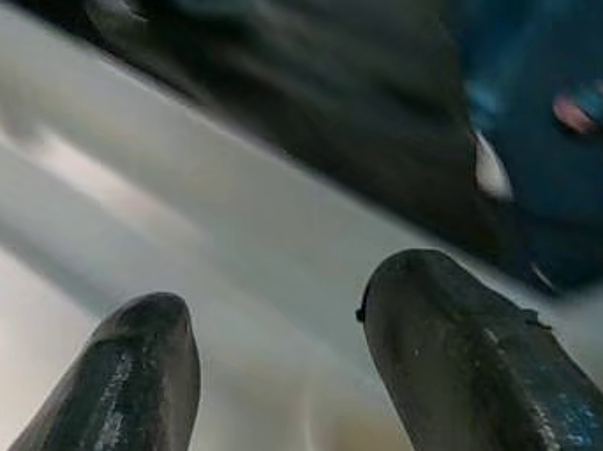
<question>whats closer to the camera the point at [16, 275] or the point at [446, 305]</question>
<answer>The point at [446, 305].</answer>
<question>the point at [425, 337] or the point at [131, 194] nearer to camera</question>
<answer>The point at [425, 337].</answer>
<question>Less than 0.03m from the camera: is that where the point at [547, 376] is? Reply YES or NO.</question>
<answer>NO.</answer>
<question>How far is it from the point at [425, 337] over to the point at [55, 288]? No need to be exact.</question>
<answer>0.11m.</answer>
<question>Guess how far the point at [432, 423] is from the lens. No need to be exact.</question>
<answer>0.08m.</answer>
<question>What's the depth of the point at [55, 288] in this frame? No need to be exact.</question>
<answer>0.17m.</answer>
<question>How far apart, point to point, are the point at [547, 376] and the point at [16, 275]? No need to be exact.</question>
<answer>0.14m.</answer>
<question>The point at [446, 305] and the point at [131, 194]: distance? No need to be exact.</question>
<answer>0.13m.</answer>
